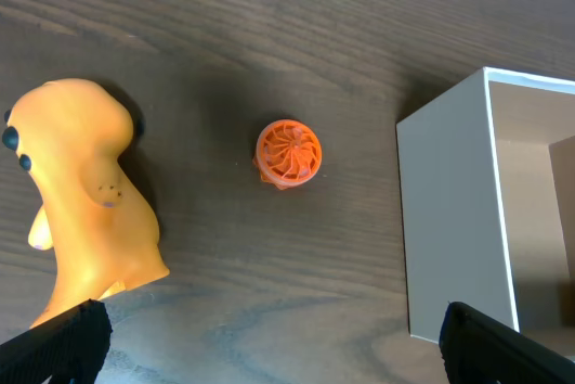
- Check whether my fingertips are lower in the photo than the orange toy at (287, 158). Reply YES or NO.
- YES.
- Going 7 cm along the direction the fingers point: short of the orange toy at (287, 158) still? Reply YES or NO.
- YES
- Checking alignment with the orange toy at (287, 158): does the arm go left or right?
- Right, I think.
